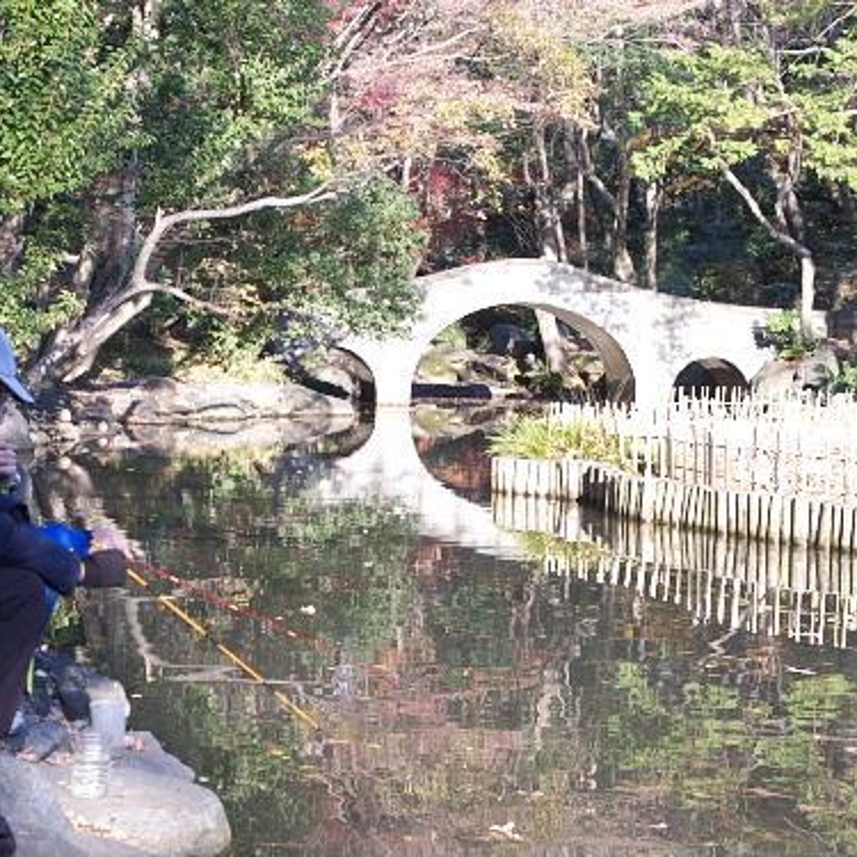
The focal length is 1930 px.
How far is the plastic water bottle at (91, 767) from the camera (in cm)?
572.7
